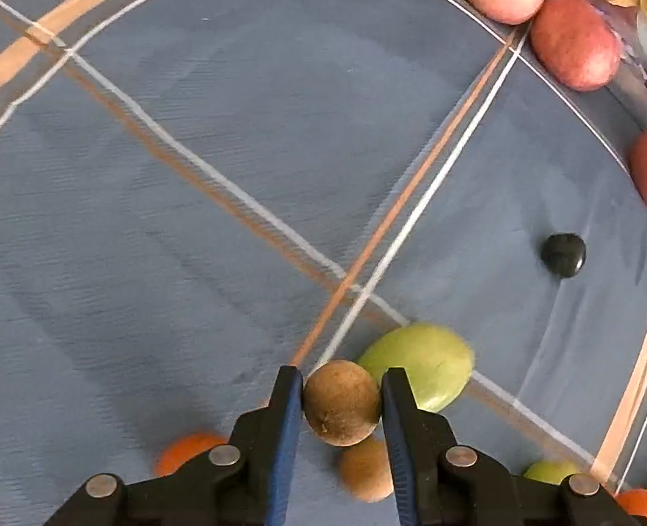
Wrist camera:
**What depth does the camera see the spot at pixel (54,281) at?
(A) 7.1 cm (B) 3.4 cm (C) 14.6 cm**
C

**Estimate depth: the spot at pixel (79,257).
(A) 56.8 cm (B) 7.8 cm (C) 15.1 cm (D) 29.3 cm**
C

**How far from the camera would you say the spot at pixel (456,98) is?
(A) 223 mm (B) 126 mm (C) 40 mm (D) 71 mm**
A

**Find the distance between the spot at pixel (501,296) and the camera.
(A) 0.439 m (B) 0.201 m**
B

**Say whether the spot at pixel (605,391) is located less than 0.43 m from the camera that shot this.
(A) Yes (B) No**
A

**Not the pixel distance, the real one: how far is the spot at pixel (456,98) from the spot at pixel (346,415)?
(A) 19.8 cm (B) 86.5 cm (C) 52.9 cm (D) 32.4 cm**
A

